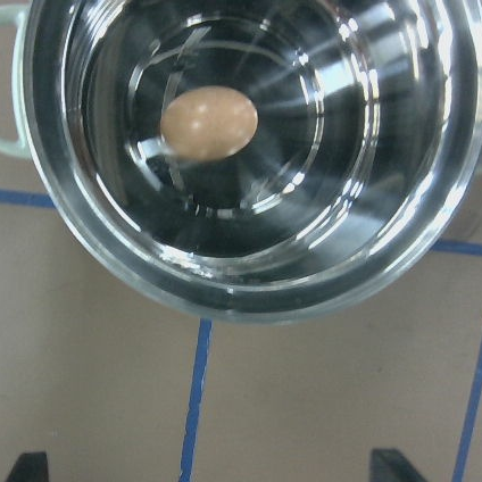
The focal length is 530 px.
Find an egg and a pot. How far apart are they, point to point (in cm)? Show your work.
Egg: at (210, 122), depth ≈ 30.5 cm
Pot: at (291, 227), depth ≈ 34.0 cm
Offset in the image plane ≈ 8.0 cm
Depth offset = 34.0 − 30.5 = 3.5 cm
Straight-line distance = √(offset in the image plane² + depth offset²) = √(8.0² + 3.5²) = 8.7 cm
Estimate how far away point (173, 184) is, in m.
0.34
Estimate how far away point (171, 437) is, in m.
0.40
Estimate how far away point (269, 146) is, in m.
0.35
